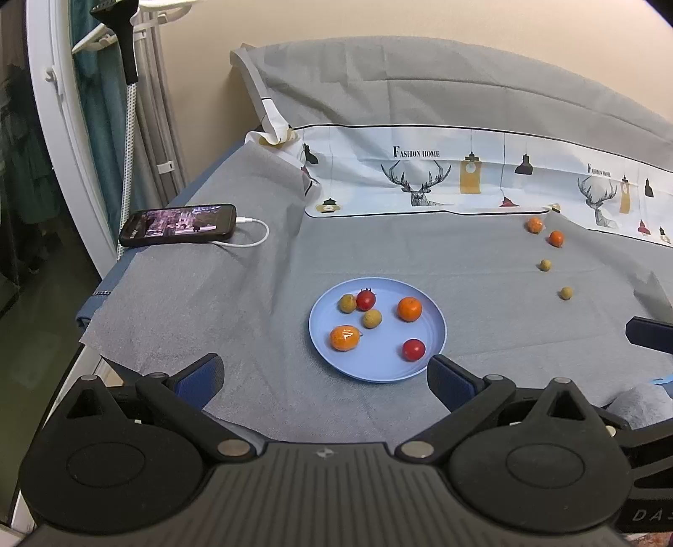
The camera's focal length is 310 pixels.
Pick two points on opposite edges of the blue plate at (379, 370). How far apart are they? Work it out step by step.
Actual size ≈ 20.0 cm
Edges: (308, 330), (446, 330)
Size in the image = 446 - 308 = 138 px
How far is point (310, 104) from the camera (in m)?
0.70
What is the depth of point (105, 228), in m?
0.91
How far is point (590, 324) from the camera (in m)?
0.43
